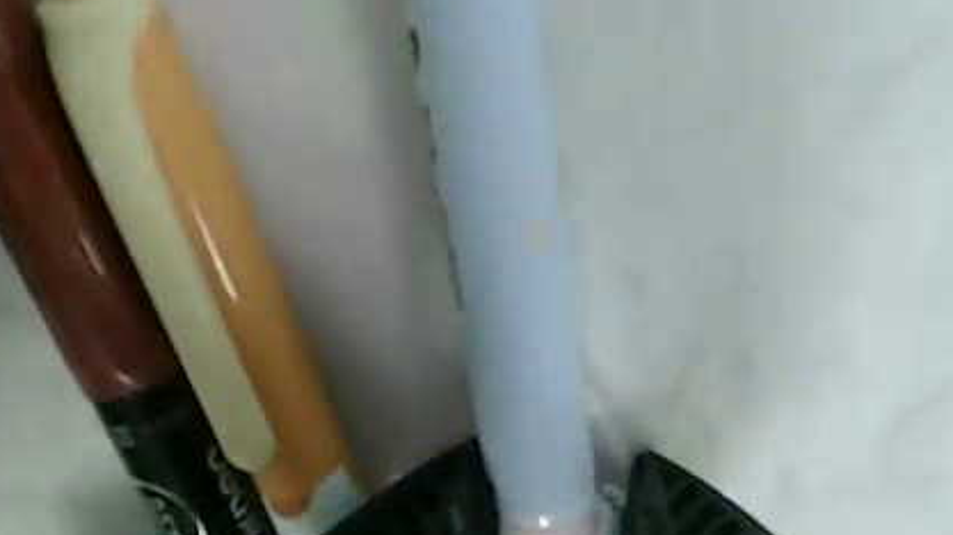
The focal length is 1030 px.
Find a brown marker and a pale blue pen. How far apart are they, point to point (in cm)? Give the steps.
Brown marker: at (44, 170), depth ≈ 12.5 cm
Pale blue pen: at (501, 218), depth ≈ 11.5 cm
Offset across the image ≈ 5.6 cm
Depth offset = 12.5 - 11.5 = 1.0 cm
Straight-line distance = √(offset across the image² + depth offset²) = √(5.6² + 1.0²) = 5.7 cm
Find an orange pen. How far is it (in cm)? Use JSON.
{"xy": [218, 261], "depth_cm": 13.1}
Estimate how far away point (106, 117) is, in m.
0.123
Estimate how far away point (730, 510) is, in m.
0.121
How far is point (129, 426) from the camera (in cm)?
13.6
